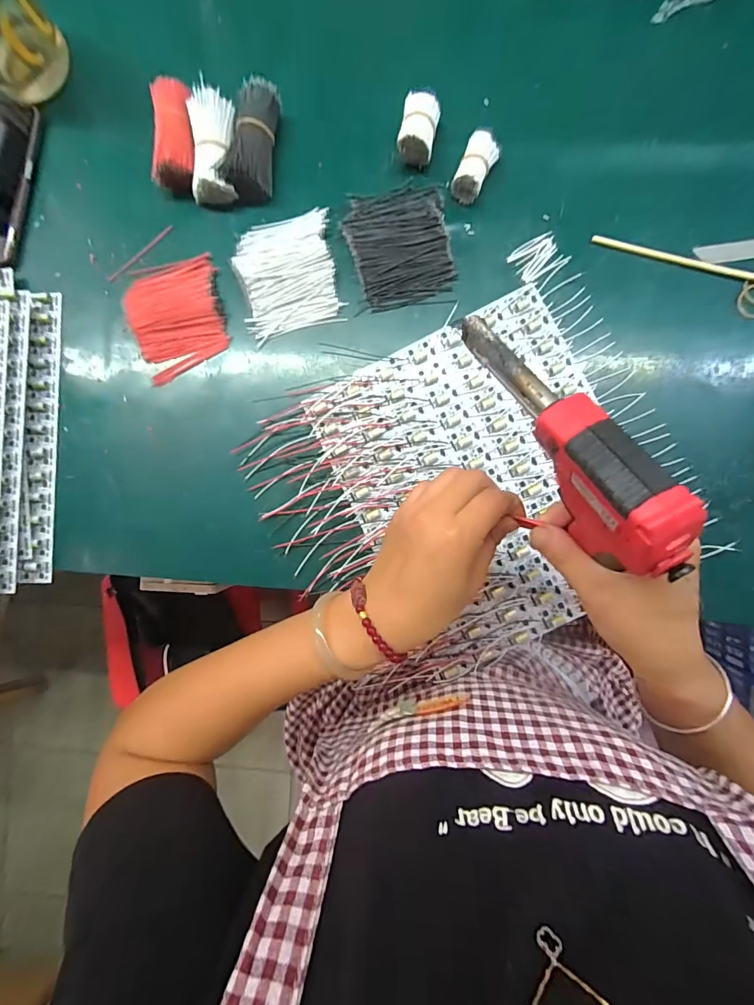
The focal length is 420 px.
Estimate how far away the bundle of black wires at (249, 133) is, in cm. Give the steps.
Edge pixels: (256, 76), (243, 206)
Physical size ≈ 12.5 cm
Size in pixels = √((256 - 243)² + (206 - 76)²) = 131 px
Distance from the camera = focal length × physical size / size in pixels = 420 × 12.5 / 131 = 40.1 cm
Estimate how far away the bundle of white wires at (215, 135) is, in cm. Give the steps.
Edge pixels: (201, 77), (206, 206)
Physical size ≈ 12.3 cm
Size in pixels = √((206 - 201)² + (206 - 77)²) = 129 px
Distance from the camera = focal length × physical size / size in pixels = 420 × 12.3 / 129 = 40.0 cm
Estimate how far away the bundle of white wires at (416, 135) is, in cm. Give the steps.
Edge pixels: (426, 91), (409, 168)
Physical size ≈ 7.4 cm
Size in pixels = √((426 - 409)² + (168 - 91)²) = 79 px
Distance from the camera = focal length × physical size / size in pixels = 420 × 7.4 / 79 = 39.3 cm
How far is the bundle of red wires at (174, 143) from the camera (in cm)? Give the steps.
Edge pixels: (171, 77), (172, 194)
Physical size ≈ 11.5 cm
Size in pixels = √((172 - 171)² + (194 - 77)²) = 117 px
Distance from the camera = focal length × physical size / size in pixels = 420 × 11.5 / 117 = 41.3 cm
